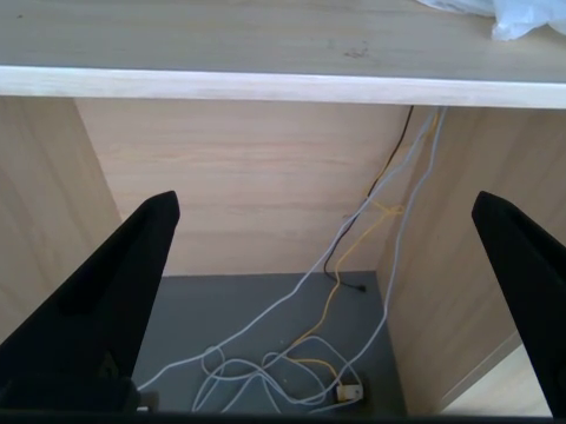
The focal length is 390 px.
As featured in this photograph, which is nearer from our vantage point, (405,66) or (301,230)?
(405,66)

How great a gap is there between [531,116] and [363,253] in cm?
67.3

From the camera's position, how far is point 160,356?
1034 mm

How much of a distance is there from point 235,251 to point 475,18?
0.902 meters

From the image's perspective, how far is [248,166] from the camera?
897mm

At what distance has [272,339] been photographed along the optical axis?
3.504 feet

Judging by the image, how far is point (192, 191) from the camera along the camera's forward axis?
3.093 ft

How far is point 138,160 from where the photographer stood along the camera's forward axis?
34.17 inches

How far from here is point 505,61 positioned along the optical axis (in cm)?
27.0

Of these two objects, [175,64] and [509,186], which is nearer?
[175,64]

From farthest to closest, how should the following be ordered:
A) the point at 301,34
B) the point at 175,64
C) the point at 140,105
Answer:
1. the point at 140,105
2. the point at 301,34
3. the point at 175,64

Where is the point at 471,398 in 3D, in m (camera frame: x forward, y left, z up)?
(0.728, -0.368, -0.366)

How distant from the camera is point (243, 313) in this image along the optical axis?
43.58 inches

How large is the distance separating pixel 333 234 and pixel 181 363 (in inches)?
20.98

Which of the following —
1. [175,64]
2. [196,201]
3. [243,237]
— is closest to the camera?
[175,64]

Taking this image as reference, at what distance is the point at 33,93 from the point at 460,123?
2.239 ft

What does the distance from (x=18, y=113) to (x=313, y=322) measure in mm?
836

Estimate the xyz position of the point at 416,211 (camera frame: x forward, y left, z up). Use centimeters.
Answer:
(89.8, -31.7, -0.1)

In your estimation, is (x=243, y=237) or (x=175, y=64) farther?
(x=243, y=237)

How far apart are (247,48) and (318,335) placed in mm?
946

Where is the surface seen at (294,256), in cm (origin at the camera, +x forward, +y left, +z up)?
(114.3, -3.6, -13.5)

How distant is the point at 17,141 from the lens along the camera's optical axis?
59.5 cm

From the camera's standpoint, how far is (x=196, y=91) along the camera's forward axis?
24.7cm
